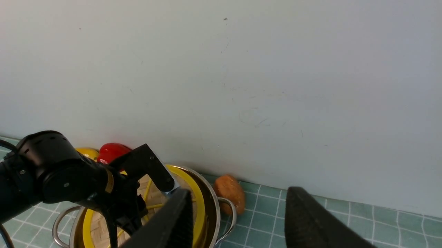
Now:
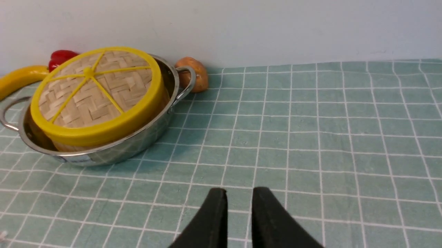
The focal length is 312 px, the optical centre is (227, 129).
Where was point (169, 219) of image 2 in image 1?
out of view
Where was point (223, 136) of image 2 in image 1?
out of view
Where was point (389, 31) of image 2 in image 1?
[424, 196]
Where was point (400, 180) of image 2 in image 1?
out of view
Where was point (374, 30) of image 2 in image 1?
[410, 193]
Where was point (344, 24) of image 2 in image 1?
[382, 183]
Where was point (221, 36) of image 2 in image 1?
[262, 164]
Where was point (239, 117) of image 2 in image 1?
out of view
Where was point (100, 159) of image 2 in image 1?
out of view
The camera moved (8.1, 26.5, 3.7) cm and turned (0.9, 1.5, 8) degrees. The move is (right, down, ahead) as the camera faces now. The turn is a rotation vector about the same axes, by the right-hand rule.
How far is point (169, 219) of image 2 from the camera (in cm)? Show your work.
Match in image 1: out of view, so can't triangulate
Estimated depth: about 44.2 cm
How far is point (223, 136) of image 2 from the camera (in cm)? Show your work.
Match in image 1: out of view, so can't triangulate
Estimated depth: about 54.2 cm
